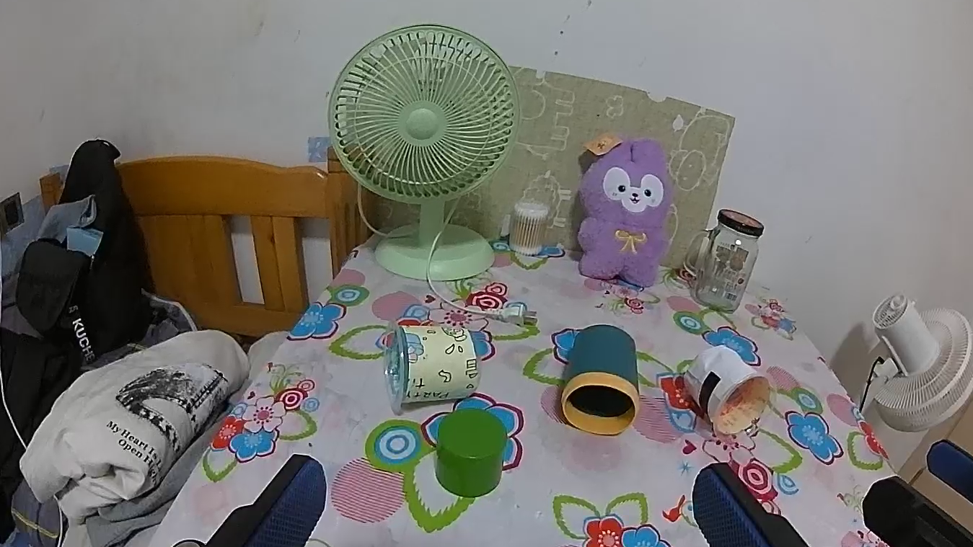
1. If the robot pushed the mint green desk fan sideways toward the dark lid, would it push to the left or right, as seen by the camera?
right
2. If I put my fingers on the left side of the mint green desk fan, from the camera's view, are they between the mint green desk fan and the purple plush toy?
no
